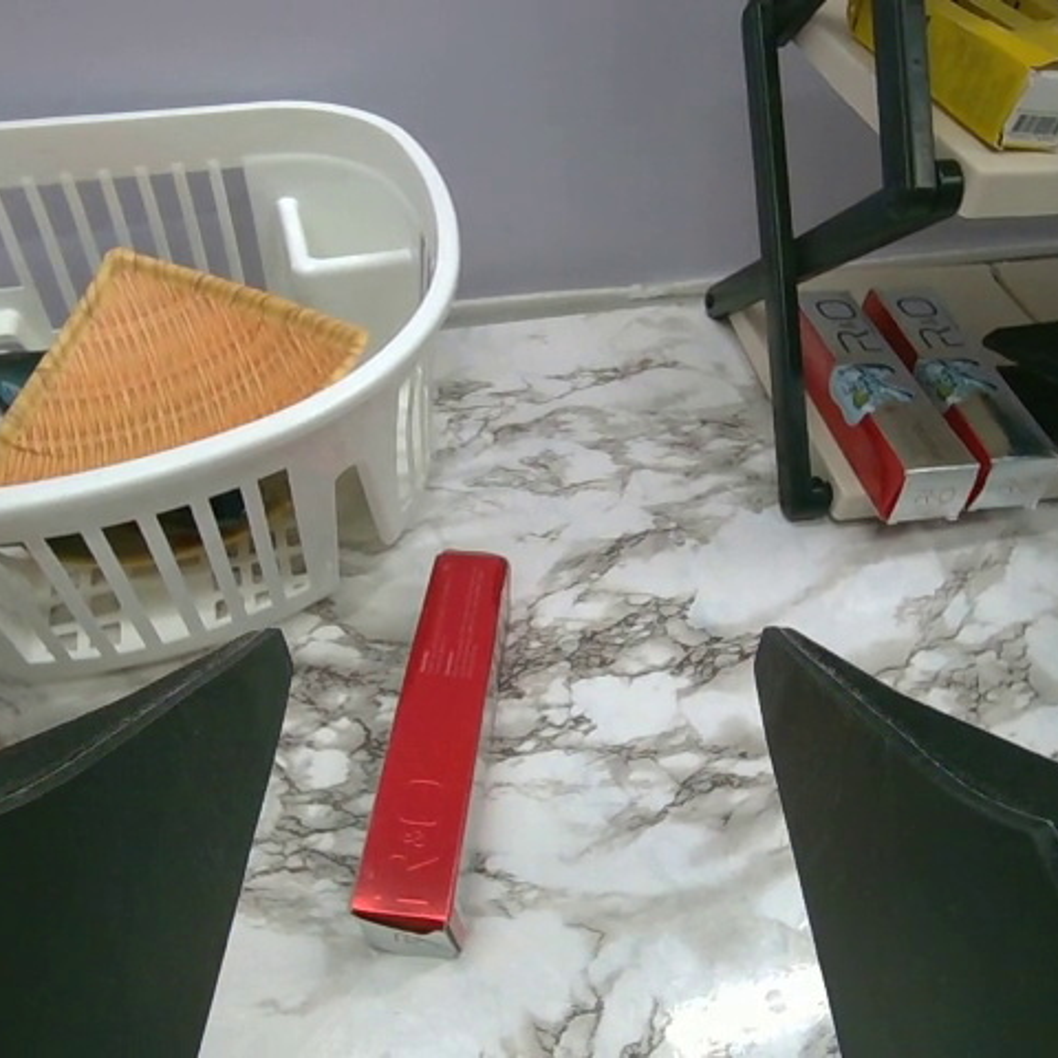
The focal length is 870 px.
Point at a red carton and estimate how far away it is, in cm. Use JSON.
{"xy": [404, 904], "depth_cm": 34.2}
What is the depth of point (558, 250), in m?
0.69
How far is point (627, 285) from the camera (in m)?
0.72
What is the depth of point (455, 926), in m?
0.35
